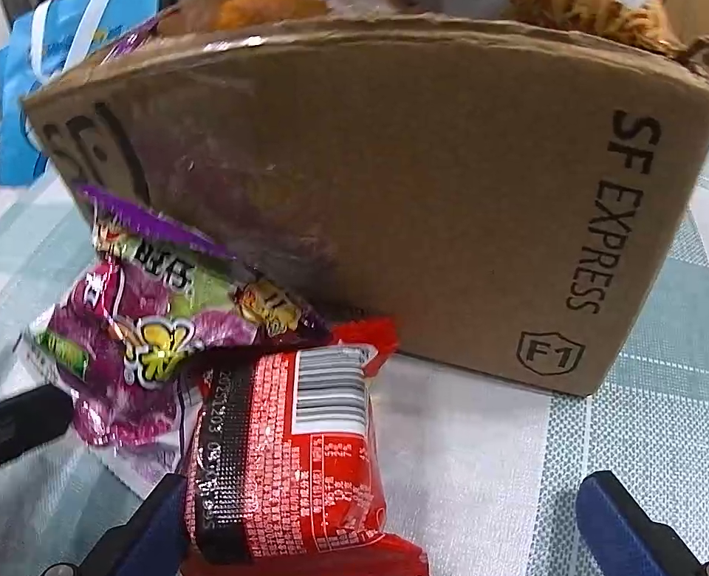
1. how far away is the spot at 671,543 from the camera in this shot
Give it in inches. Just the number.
2.5
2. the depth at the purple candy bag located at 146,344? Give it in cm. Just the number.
12.5
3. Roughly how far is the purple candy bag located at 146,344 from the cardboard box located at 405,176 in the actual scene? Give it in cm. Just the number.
8.7
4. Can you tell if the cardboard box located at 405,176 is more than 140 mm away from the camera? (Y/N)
N
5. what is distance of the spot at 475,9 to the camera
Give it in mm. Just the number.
87
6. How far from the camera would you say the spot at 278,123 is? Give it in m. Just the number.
0.102
